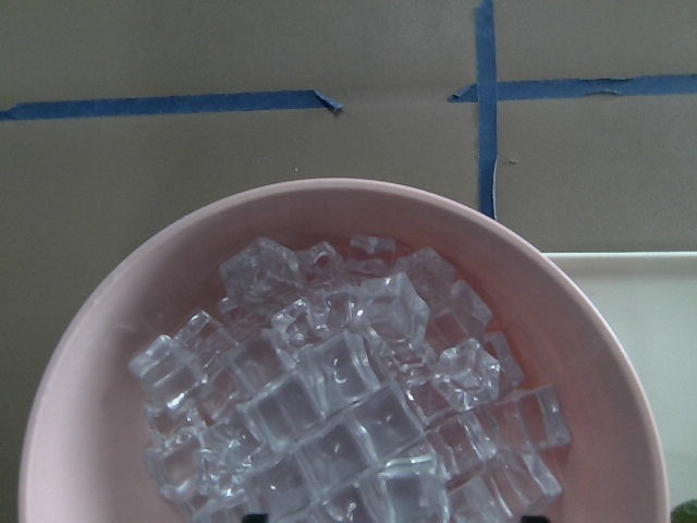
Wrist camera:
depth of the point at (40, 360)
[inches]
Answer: 10.7 inches
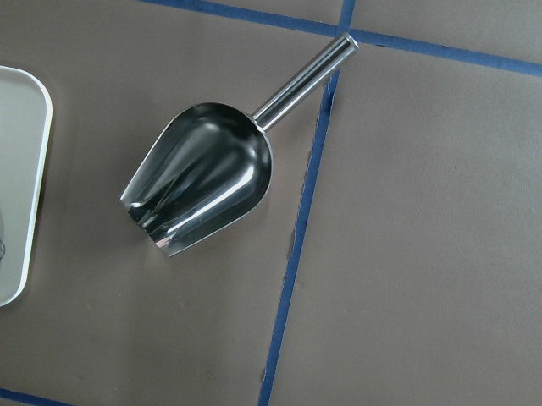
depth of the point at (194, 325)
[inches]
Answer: 14.6 inches
